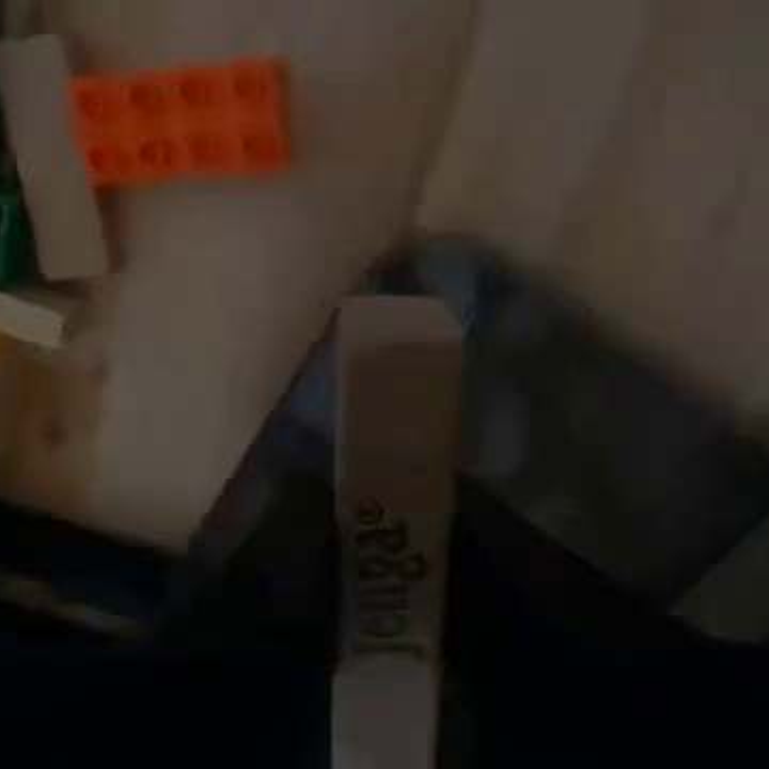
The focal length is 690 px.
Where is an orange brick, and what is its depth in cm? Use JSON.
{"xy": [178, 120], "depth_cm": 21.2}
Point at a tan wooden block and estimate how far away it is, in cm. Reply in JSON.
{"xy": [389, 558], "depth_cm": 9.0}
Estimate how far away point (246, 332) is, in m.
0.257
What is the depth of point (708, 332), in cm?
24.0
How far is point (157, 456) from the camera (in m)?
0.282
